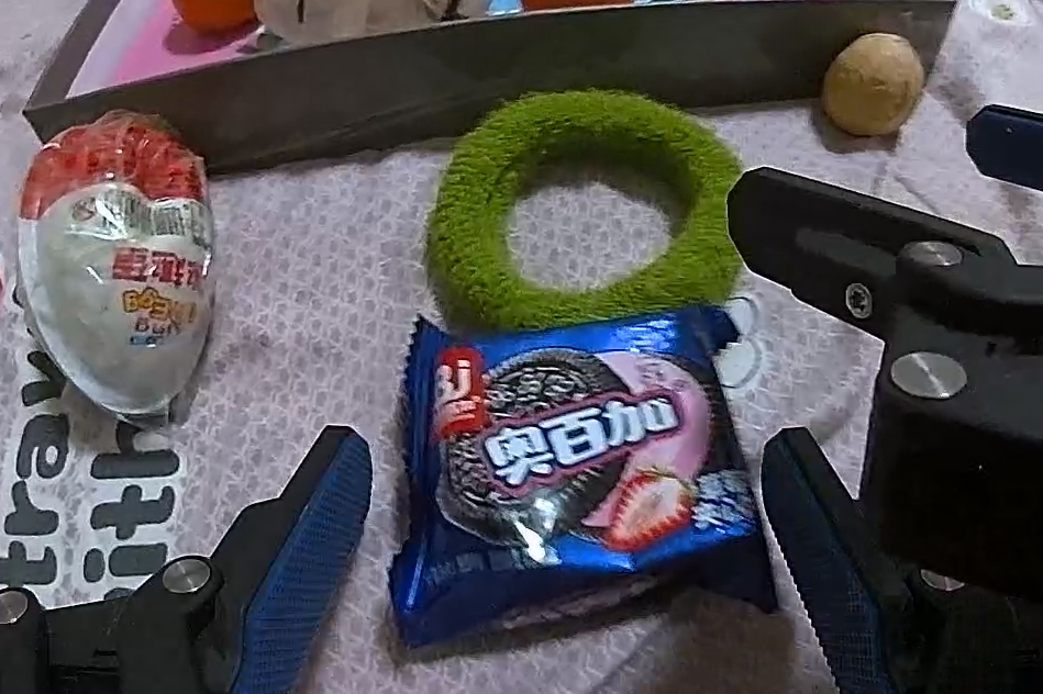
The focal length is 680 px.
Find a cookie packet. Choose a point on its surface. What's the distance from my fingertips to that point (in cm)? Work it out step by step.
Where the fingertips would meet: at (571, 435), depth ≈ 13.1 cm
Cookie packet: at (574, 465), depth ≈ 11.2 cm
Ahead = object depth − fingertip depth = 11.2 − 13.1 = -1.9 cm
Right of the fingertips ≈ 0.0 cm
Down from the fingertips ≈ 0.0 cm
Distance = √(ahead² + right² + down²) = √((-1.9)² + 0.0² + 0.0²) = 1.9 cm
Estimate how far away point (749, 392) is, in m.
0.15
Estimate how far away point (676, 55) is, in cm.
18.6
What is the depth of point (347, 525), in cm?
10.3
